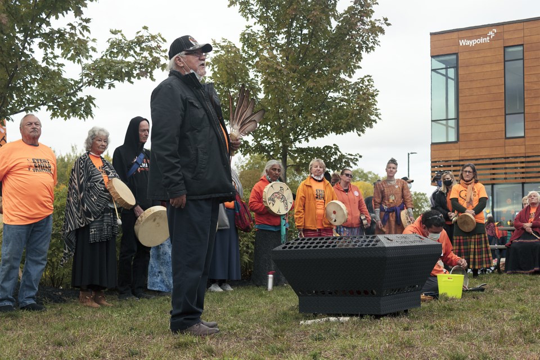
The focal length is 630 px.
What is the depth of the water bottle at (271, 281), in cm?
982.0
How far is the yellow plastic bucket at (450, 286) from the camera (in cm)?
727.0
